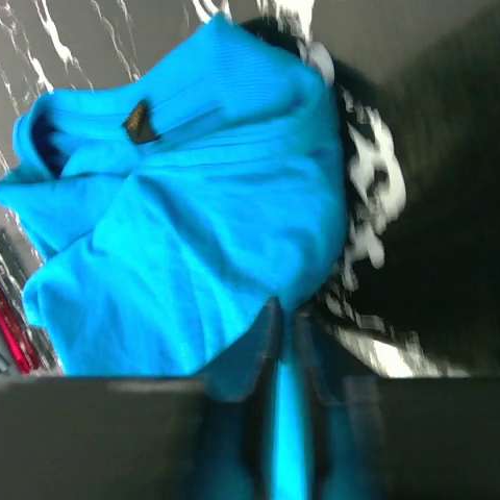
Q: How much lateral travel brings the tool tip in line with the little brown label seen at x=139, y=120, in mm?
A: Left: 58 millimeters
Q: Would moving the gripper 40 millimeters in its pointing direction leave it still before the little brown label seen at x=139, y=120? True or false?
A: True
